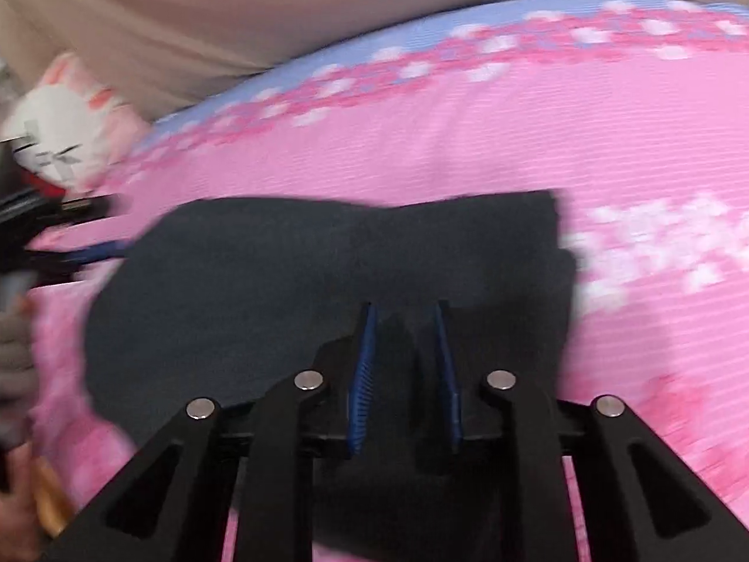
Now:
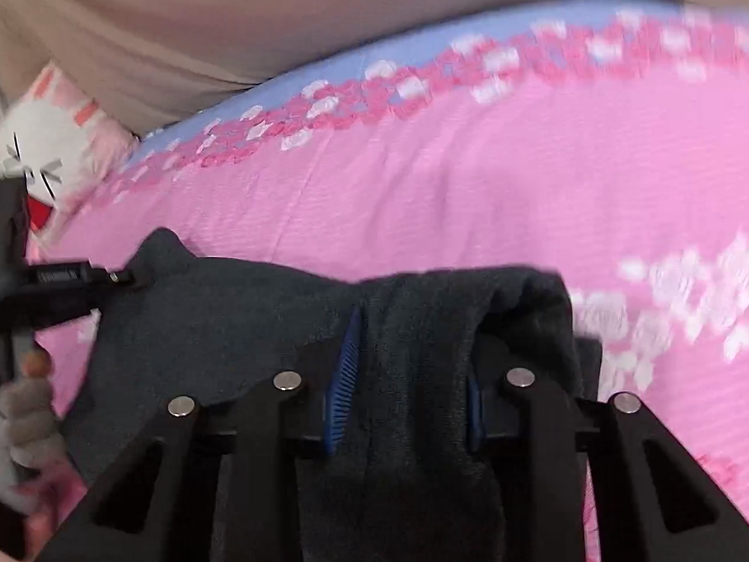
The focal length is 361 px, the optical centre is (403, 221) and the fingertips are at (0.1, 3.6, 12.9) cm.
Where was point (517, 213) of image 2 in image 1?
[505, 172]
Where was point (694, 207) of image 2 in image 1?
[666, 167]
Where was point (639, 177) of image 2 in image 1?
[617, 142]
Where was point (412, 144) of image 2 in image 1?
[415, 118]
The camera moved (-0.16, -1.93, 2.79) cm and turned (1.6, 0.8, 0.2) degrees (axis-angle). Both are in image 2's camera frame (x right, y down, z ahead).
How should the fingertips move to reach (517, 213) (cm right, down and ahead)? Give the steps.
In image 1: (505, 172)
Lens distortion: small
Corrected for the turn = (505, 172) rotated by (-1.6, -0.8, -0.2) degrees = (499, 182)
Disparity in y = 182 - 213 = -31 px
Pixels from centre = 182 - 221 = -39 px
Depth = (focal length * move down - pixels from centre * move ahead) / disparity = (361 * (-1.93) - (-39) * 2.79) / (-31) = (-696.73 - (-108.81)) / (-31) = -587.92 / (-31) = 19.0 cm
Right of the camera ~ 6.2 cm
Down from the camera ~ -0.5 cm
From the fingertips = (right, down, depth) - fingertips = (6.2, -0.5, 19.0) - (0.1, 3.6, 12.9) = (6.1, -4.1, 6.1) cm
Would the fingertips close on that exact spot? no
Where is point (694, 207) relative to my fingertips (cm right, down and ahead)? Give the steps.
In image 1: (666, 167)
Lens distortion: too large to triangulate
Depth ~ 14.7 cm
Right of the camera ~ 15.6 cm
Down from the camera ~ -0.8 cm
From the fingertips = (right, down, depth) - fingertips = (15.6, -0.8, 14.7) - (0.1, 3.6, 12.9) = (15.5, -4.4, 1.8) cm
Would the fingertips close on that exact spot? no
